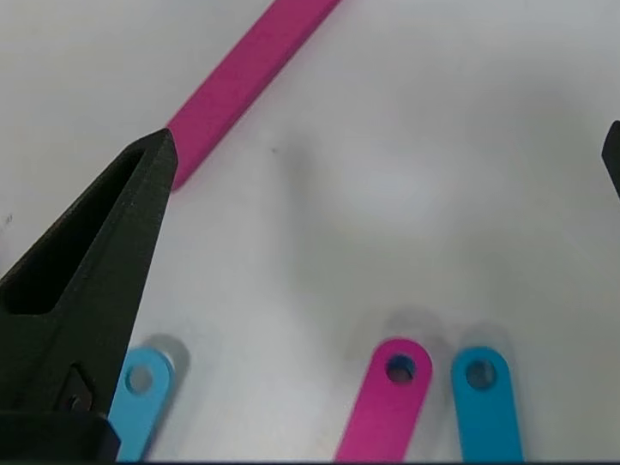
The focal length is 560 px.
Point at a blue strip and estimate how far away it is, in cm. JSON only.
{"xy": [490, 437], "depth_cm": 16.8}
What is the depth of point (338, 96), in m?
0.209
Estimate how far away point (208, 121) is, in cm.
20.2
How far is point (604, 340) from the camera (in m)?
0.178
